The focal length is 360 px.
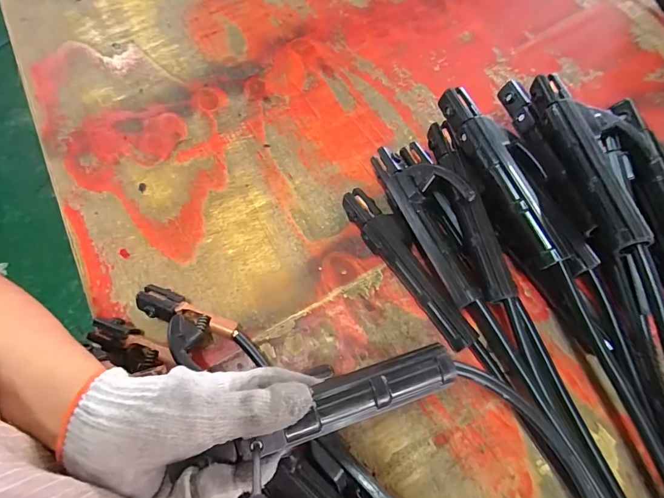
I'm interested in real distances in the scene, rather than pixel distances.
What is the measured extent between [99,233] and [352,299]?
302 mm

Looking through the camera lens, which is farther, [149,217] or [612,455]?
[149,217]

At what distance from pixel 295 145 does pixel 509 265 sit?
289 millimetres

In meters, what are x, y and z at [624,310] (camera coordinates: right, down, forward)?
(0.257, 0.054, 0.321)

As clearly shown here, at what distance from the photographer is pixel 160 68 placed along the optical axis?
1.740 feet

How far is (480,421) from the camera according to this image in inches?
13.13

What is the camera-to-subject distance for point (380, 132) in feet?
1.531

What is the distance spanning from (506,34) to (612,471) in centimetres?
55.2

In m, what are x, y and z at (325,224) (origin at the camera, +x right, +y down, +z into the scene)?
(-0.007, -0.028, 0.418)

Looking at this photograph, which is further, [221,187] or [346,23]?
[346,23]

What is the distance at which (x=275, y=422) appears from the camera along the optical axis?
0.717 feet

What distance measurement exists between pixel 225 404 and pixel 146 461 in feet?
0.165

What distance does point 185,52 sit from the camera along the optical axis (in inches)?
21.14

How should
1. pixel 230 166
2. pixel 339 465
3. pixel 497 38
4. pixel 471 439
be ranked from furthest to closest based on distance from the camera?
pixel 497 38 → pixel 230 166 → pixel 471 439 → pixel 339 465

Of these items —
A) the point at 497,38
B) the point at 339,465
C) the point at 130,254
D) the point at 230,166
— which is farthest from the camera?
the point at 497,38

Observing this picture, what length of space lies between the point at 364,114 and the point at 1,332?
421 millimetres

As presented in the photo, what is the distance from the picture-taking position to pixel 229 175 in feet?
1.468

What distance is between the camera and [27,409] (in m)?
0.218

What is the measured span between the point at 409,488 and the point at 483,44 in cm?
57.2

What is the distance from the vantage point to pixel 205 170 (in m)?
0.451

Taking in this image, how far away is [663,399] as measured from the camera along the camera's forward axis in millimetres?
298

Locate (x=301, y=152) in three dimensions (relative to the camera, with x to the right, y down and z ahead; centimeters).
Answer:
(-3.8, -12.2, 45.8)
